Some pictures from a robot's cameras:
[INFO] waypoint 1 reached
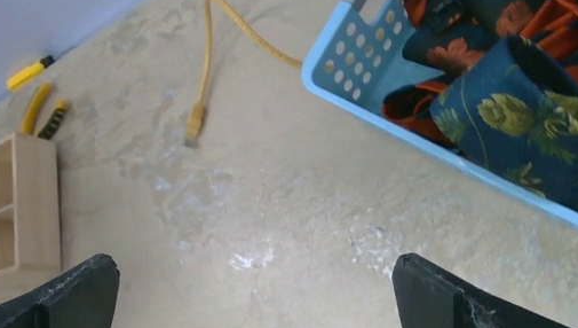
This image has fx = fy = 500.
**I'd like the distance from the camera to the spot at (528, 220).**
about 0.334 metres

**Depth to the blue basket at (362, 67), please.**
about 0.386 metres

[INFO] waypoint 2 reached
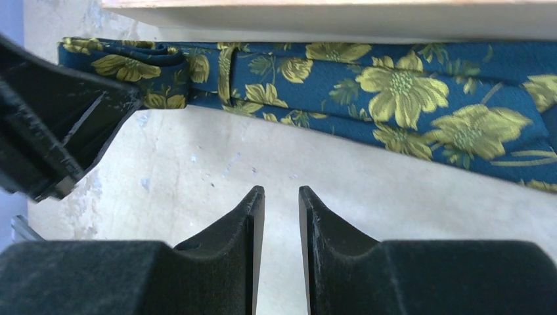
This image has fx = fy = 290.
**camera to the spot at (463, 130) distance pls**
about 0.141 metres

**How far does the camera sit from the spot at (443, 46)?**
about 0.149 metres

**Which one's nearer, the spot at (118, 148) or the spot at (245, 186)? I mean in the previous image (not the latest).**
the spot at (245, 186)

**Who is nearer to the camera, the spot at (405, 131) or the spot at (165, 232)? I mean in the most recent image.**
the spot at (405, 131)

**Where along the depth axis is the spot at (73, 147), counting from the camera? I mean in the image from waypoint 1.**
about 0.592 metres

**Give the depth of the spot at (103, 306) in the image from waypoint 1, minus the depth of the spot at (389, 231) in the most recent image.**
-0.052 metres

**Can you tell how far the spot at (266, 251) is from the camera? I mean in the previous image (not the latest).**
about 0.422 metres

